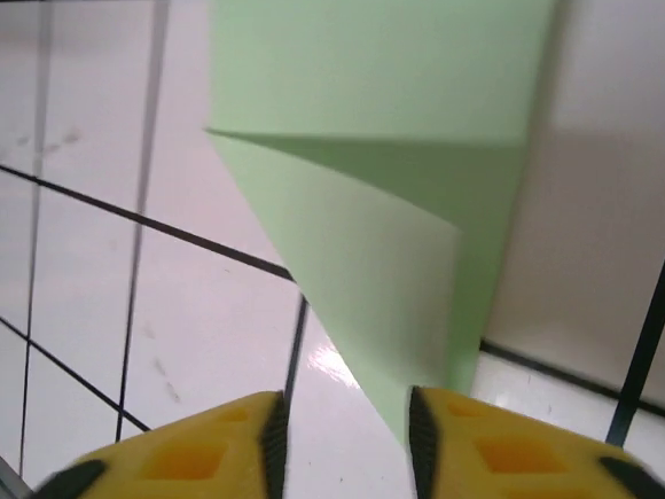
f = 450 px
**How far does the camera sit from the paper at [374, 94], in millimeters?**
142

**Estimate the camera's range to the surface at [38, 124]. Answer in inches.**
10

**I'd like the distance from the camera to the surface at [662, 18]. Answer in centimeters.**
10

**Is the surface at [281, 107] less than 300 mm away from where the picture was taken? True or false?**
True

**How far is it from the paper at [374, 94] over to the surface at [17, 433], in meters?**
0.32

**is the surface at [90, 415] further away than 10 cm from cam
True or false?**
True

